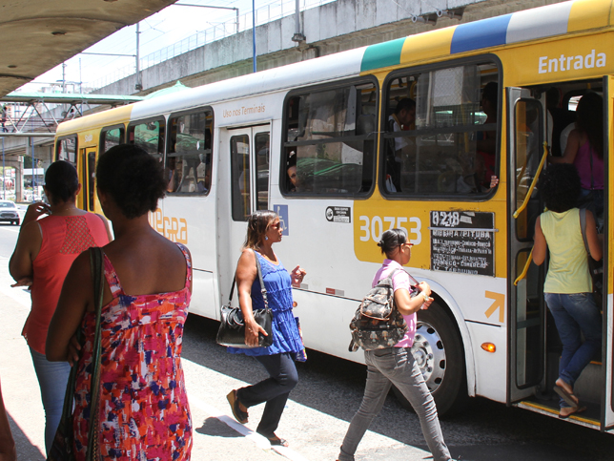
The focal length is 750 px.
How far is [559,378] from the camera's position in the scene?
5174 mm

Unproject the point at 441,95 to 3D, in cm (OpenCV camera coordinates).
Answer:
(111, -111, 610)

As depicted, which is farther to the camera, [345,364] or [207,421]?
[345,364]

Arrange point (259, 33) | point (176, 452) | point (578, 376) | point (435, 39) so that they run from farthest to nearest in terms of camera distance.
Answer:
point (259, 33)
point (435, 39)
point (578, 376)
point (176, 452)

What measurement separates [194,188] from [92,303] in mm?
7098

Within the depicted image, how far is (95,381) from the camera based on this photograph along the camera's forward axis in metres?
2.57

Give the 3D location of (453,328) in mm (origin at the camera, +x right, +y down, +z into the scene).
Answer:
(1169, 784, 5942)

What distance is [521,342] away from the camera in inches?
214

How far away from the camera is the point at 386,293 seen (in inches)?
185

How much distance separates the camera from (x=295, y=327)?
5464 millimetres

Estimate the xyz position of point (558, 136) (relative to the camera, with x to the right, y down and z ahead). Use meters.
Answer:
(2.05, -0.77, 6.01)

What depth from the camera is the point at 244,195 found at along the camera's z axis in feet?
28.9

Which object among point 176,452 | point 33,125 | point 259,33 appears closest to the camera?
point 176,452

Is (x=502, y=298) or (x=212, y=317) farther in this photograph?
(x=212, y=317)

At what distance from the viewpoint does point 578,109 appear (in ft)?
18.5

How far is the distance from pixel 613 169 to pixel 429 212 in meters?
1.69

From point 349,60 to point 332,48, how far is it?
2258 cm

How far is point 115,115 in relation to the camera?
12001 millimetres

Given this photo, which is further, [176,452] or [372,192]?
[372,192]

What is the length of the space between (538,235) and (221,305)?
15.5ft

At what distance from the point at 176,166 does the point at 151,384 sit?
7630mm

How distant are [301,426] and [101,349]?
3.87 meters

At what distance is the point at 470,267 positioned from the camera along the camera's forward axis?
571cm
